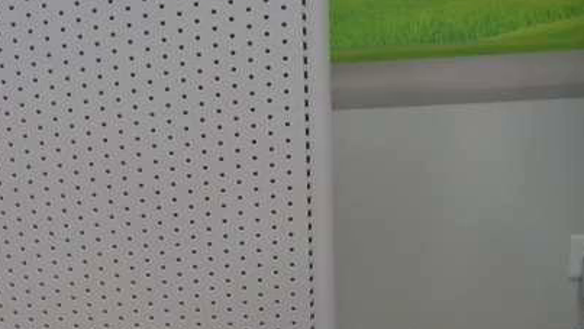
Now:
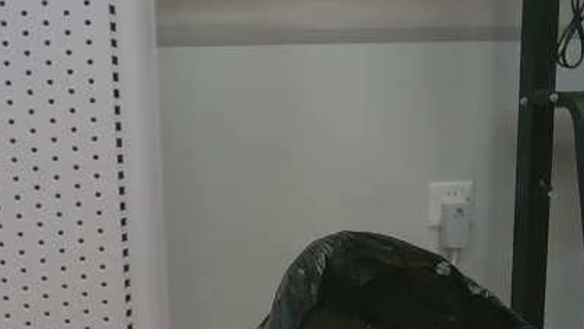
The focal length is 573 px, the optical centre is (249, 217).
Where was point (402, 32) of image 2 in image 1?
[547, 90]
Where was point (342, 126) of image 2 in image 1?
[482, 181]
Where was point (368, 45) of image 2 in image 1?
[511, 103]
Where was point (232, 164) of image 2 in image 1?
[374, 216]
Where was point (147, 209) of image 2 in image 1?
[327, 309]
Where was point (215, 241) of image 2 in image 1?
[355, 286]
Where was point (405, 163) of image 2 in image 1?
[545, 216]
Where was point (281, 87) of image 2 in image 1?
[423, 145]
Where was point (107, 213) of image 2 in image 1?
[297, 315]
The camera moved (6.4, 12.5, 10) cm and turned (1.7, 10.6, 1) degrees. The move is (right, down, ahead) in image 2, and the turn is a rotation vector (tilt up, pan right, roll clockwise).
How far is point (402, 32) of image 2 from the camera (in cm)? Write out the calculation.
In image 1: (547, 90)
Lens distortion: small
Corrected for the turn = (547, 90) rotated by (-1.7, -10.6, -1) degrees = (420, 112)
Parallax in y = 112 - 32 = 80 px
Pixels from centre = 112 - 217 = -105 px
Depth = (focal length × move down - pixels from centre × move ahead) / parallax = (573 × 12.5 - (-105) × 10) / 80 = (7162.5 - (-1050)) / 80 = 8212.5 / 80 = 102.7 cm
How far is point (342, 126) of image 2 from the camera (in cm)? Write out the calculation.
In image 1: (482, 181)
Lens distortion: small
Corrected for the turn = (482, 181) rotated by (-1.7, -10.6, -1) degrees = (365, 197)
Parallax in y = 197 - 126 = 71 px
Pixels from centre = 197 - 217 = -20 px
Depth = (focal length × move down - pixels from centre × move ahead) / parallax = (573 × 12.5 - (-20) × 10) / 71 = (7162.5 - (-200)) / 71 = 7362.5 / 71 = 103.7 cm
